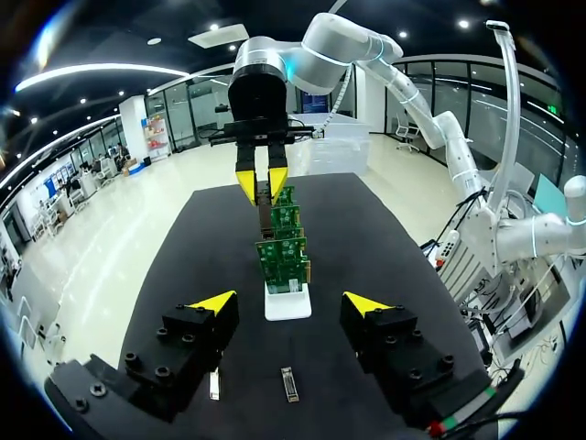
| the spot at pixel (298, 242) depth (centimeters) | 24 |
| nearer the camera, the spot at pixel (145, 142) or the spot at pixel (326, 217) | spot at pixel (326, 217) |
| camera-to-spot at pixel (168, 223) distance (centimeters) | 199 |
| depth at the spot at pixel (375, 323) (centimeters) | 7 |
